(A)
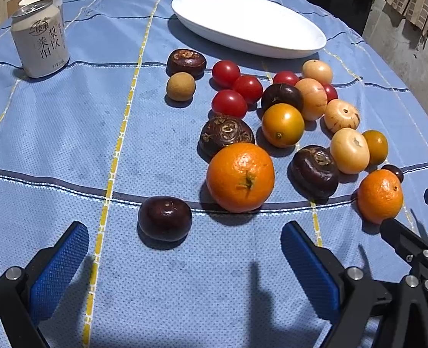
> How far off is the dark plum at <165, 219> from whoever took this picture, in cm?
13.0cm
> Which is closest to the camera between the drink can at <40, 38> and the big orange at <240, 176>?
the big orange
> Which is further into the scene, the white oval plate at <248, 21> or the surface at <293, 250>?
the white oval plate at <248, 21>
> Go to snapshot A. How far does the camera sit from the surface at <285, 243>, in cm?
11.1cm
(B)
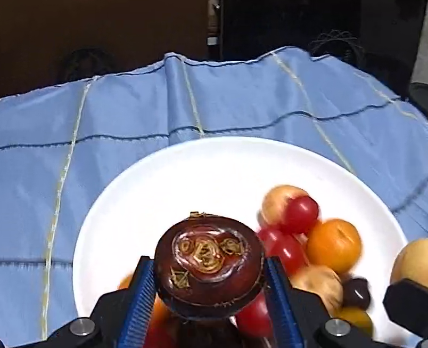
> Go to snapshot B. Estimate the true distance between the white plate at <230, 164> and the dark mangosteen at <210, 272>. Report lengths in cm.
21.2cm
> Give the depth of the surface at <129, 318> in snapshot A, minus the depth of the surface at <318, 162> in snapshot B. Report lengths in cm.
-19.2cm
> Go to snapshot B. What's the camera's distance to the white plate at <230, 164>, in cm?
31.4cm
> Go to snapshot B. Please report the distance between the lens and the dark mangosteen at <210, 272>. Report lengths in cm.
10.7cm
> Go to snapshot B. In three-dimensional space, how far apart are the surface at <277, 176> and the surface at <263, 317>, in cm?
17.5cm
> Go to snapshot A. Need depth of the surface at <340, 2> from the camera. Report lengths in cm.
121.3cm
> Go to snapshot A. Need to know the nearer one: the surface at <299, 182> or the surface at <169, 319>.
the surface at <169, 319>
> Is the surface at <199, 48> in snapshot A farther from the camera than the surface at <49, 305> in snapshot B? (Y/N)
Y
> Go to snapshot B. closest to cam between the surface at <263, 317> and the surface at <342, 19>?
the surface at <263, 317>
